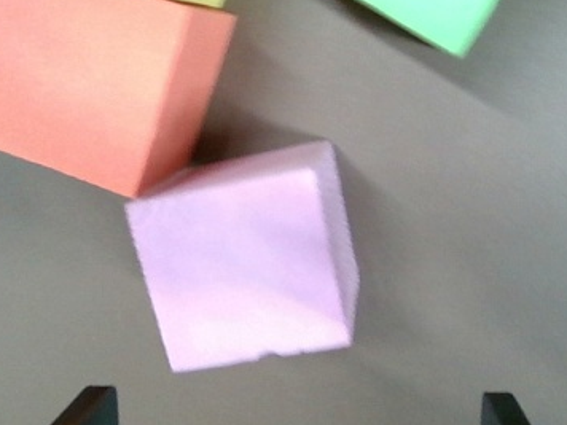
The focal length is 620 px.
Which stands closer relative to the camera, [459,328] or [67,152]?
[67,152]

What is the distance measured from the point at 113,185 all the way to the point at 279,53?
8.3cm

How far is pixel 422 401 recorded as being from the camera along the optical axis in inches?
10.52

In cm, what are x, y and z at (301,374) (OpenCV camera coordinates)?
(0.8, 7.1, 27.3)

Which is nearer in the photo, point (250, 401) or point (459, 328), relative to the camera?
point (459, 328)

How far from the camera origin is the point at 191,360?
0.210 m

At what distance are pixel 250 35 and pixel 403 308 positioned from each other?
0.127 metres

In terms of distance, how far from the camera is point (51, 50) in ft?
0.624

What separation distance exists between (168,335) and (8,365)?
0.125 meters

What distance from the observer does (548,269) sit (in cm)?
24.3

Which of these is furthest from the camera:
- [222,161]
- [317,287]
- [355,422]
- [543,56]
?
[355,422]

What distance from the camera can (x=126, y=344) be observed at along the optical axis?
0.282 meters

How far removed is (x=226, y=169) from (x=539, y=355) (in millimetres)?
151

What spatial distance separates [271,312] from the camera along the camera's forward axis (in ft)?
0.661

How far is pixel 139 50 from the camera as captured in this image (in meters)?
0.186

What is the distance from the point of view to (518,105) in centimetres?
22.7

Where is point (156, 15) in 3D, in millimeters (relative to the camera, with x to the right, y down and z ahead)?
(-37, -58, 183)

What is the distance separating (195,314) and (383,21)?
126 millimetres

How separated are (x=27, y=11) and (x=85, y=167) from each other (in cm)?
4.9

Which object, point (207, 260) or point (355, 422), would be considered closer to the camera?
point (207, 260)

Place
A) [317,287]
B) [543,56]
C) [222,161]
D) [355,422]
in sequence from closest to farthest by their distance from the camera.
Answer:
[317,287] → [543,56] → [222,161] → [355,422]

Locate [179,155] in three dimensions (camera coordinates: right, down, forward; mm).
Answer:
(-38, -21, 234)

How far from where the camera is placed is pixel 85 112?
19.4 centimetres
